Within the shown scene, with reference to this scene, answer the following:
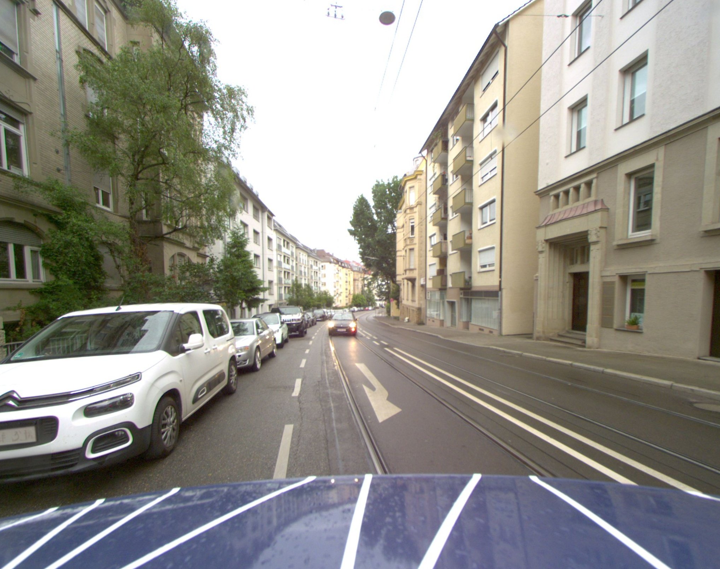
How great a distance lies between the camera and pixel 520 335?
16.9m

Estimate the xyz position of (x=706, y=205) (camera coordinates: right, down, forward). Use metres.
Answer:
(8.61, -1.92, 7.92)

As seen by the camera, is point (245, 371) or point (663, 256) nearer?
point (245, 371)

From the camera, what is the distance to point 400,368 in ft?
29.0

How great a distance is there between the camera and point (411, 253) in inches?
1440

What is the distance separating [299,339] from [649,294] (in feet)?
50.8

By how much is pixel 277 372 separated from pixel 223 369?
321 cm

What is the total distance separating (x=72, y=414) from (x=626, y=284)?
43.1 feet

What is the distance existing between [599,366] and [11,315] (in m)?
16.8

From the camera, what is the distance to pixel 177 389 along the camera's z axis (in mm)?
3914

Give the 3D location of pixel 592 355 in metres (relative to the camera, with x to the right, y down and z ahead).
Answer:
(7.82, 2.40, 10.37)

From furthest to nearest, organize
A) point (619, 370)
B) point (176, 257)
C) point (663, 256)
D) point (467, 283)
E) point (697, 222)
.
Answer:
point (467, 283), point (176, 257), point (663, 256), point (697, 222), point (619, 370)

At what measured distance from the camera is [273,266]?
150 ft

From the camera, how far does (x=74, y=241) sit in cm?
1009

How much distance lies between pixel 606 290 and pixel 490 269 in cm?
832

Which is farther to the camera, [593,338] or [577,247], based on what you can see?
[577,247]

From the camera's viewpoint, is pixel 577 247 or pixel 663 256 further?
pixel 577 247

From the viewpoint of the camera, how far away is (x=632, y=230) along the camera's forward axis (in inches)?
393

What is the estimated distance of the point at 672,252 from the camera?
8621 mm

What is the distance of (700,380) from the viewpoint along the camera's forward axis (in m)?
6.37

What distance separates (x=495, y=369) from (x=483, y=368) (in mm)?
342

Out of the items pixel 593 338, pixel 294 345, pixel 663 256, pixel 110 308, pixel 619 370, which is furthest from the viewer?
pixel 294 345

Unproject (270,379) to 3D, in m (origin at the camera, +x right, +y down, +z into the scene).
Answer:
(-2.23, 2.39, 7.95)
